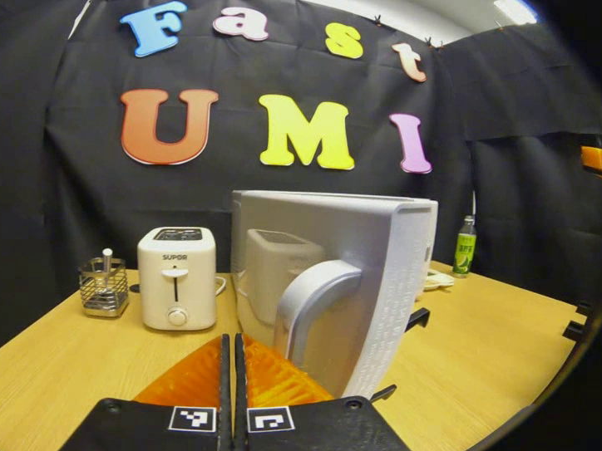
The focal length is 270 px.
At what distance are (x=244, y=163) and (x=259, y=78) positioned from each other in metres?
0.37

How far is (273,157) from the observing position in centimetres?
82.0

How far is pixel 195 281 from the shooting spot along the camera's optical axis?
34.4 cm

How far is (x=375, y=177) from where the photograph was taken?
0.94 m

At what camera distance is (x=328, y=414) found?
2.60 inches

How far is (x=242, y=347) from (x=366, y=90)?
1.12m

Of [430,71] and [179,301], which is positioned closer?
[179,301]

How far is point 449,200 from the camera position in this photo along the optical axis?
108.0cm

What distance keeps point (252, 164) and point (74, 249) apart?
2.074 feet

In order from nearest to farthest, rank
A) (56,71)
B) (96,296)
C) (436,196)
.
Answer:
1. (96,296)
2. (56,71)
3. (436,196)

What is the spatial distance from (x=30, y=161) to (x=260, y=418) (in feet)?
2.72

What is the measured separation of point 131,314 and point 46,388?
0.24 metres

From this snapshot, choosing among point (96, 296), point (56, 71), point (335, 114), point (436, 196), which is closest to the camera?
point (96, 296)

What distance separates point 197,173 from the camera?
0.72 metres

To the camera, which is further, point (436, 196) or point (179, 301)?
point (436, 196)

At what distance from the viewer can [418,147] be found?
101.6 centimetres

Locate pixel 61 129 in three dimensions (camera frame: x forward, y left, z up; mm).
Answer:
(487, 673, 330)

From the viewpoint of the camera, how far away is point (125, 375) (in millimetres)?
209

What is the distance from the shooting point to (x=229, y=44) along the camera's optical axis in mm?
734

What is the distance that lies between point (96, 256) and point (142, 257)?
485mm

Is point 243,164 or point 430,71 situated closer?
point 243,164

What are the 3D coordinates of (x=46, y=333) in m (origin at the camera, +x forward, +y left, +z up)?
(0.216, 0.350, -0.187)

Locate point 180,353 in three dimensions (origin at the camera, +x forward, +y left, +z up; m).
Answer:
(0.287, 0.149, -0.196)
